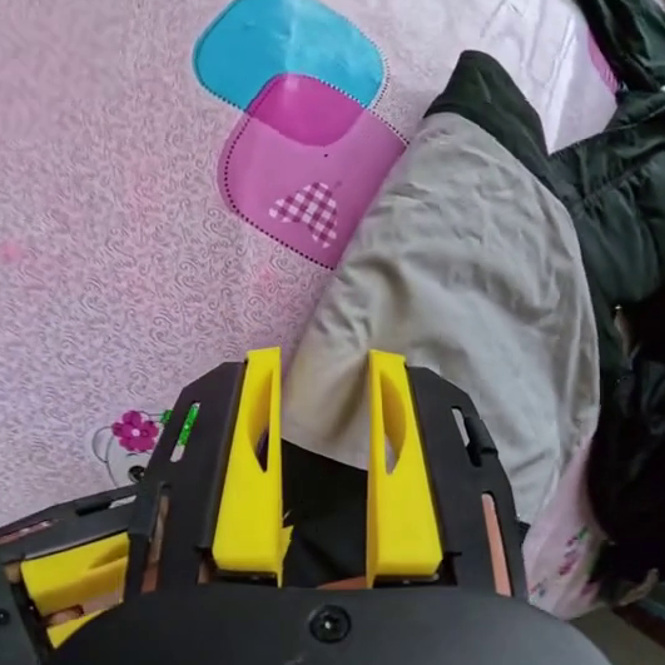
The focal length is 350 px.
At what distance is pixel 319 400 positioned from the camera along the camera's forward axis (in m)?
0.167

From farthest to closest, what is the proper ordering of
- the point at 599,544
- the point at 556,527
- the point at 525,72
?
the point at 599,544 → the point at 556,527 → the point at 525,72

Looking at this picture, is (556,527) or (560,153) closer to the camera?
(560,153)

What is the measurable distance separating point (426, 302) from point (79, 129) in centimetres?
21.7

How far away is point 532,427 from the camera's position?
0.210 metres

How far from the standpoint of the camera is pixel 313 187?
202 millimetres

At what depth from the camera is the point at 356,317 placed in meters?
0.168

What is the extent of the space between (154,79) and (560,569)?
30.06 inches

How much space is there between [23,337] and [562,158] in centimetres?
44.1

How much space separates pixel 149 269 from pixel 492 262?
0.624 ft

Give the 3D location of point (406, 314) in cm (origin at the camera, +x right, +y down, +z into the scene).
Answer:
(3.7, -0.9, 17.2)

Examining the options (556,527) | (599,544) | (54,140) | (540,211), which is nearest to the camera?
(54,140)

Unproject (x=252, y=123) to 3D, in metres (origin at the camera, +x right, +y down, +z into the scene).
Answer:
(-0.046, -0.124, 0.184)

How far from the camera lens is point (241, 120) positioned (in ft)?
0.594

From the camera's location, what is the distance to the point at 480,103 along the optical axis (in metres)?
0.179

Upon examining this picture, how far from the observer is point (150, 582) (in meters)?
0.050

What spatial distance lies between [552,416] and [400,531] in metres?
0.219

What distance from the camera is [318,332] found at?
169 mm

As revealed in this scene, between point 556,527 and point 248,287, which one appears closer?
point 248,287

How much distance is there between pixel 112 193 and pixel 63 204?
0.097 feet

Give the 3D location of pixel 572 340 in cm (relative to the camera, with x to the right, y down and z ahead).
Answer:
(17.0, 0.3, 21.5)

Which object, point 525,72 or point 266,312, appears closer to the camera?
point 266,312

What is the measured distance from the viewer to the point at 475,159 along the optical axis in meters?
0.177
